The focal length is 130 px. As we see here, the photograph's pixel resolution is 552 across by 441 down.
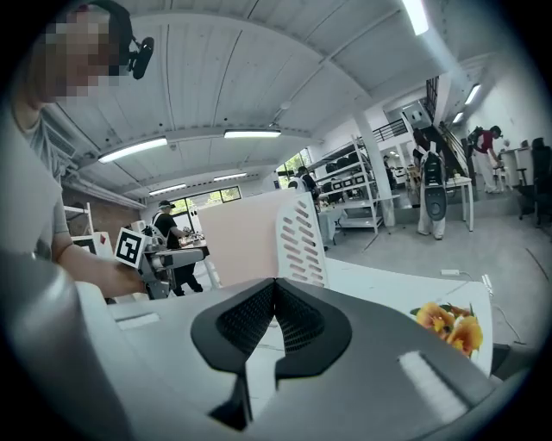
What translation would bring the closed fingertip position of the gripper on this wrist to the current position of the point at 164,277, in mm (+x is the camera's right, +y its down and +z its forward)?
(-233, 79, 102)

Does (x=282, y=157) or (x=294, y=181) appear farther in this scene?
(x=282, y=157)

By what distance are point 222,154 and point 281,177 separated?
2595 millimetres

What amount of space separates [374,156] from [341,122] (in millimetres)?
1172

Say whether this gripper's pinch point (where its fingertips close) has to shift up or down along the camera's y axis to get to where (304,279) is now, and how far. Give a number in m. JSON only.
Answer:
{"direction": "down", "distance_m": 0.106}

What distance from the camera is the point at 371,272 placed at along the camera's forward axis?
382 millimetres

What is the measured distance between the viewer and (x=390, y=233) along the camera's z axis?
1975 mm

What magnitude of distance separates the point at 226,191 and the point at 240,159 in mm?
1555

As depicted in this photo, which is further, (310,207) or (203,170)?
(203,170)

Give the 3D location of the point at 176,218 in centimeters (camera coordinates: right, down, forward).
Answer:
(-378.8, 11.4, 417.2)

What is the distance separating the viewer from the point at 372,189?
8.122 feet

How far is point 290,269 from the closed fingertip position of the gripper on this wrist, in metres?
0.198

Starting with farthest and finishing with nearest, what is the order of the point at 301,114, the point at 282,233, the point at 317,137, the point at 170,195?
the point at 170,195, the point at 317,137, the point at 301,114, the point at 282,233

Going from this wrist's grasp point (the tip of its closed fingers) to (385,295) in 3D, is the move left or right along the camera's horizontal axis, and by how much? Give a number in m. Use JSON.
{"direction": "right", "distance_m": 0.306}

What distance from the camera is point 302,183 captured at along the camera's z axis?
2020 mm

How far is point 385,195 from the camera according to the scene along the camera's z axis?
7.559ft

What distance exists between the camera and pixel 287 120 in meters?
2.599

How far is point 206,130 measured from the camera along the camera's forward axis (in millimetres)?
2045

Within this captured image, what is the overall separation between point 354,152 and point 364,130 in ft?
2.268

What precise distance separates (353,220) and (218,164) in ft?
13.868

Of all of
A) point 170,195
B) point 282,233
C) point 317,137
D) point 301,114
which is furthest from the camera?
point 170,195

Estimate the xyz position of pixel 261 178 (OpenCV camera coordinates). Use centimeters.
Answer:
(-68.1, -156.4, 542.8)

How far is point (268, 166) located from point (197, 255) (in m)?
5.164

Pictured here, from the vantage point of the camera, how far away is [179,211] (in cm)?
427.1

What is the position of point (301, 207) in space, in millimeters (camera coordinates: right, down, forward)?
(56, -19, 305)

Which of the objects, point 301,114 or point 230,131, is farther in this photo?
point 301,114

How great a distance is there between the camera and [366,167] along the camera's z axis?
2.390 m
